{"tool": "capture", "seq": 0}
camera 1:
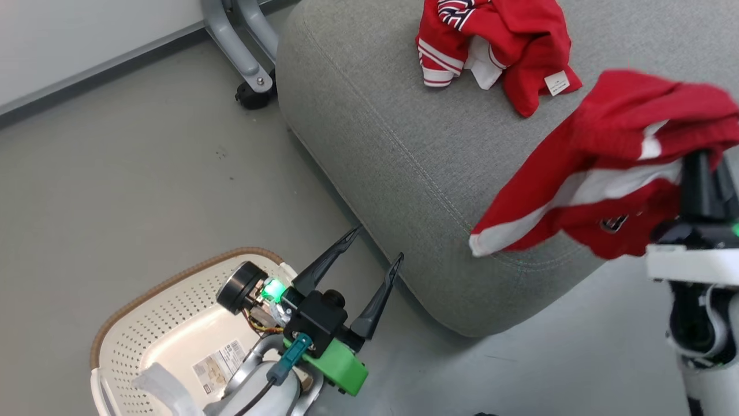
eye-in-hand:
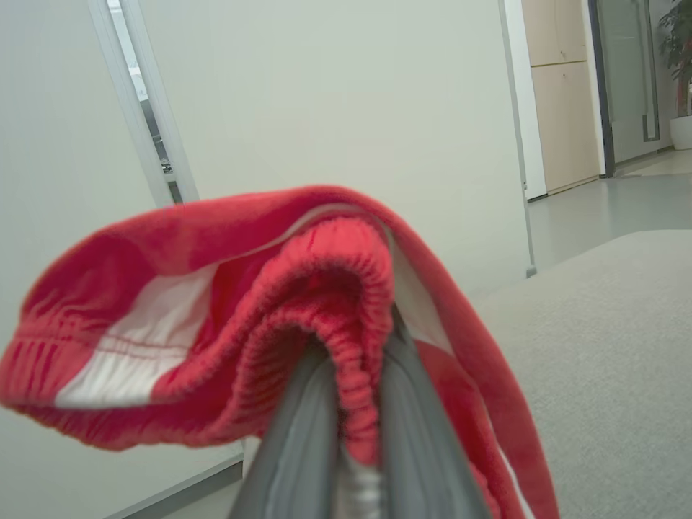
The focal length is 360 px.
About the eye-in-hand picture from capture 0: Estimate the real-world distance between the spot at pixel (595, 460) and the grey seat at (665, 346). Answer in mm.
218mm
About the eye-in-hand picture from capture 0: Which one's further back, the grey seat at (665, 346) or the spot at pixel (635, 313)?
the spot at pixel (635, 313)
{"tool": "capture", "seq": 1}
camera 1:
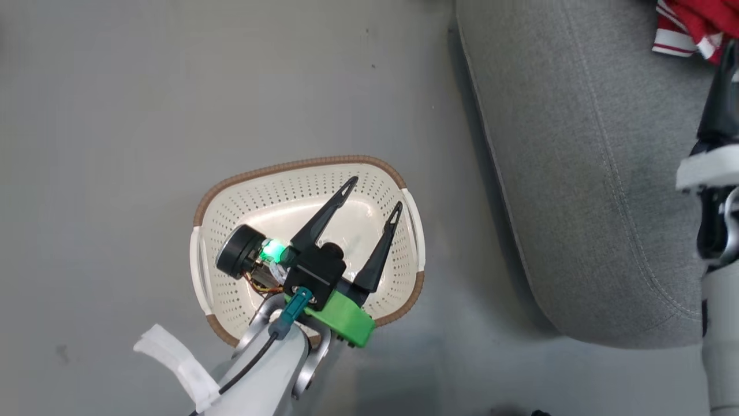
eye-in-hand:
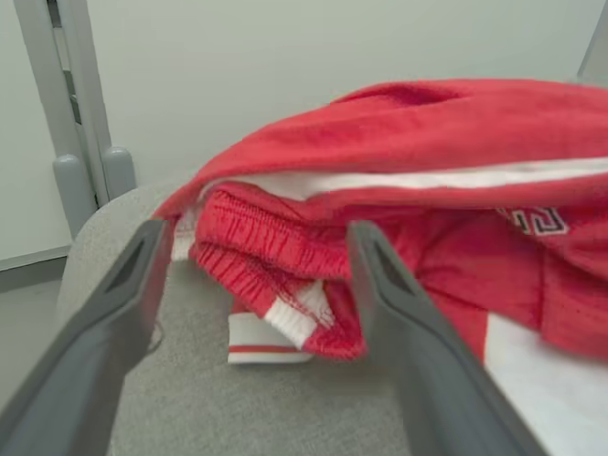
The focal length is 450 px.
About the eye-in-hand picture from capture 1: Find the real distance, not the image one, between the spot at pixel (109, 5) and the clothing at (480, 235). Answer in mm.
522mm
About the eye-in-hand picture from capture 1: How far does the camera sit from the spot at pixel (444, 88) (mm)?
184mm
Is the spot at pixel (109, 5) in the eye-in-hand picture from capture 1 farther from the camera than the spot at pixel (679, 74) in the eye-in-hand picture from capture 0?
no
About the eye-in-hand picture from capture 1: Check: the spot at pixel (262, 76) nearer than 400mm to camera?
no
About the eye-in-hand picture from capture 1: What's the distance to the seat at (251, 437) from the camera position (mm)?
197mm
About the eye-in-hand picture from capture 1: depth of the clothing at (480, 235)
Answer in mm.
176mm
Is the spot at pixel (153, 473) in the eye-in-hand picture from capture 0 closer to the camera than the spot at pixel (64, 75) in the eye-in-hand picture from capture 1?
no
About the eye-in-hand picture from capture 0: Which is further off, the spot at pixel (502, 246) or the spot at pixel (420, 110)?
the spot at pixel (502, 246)
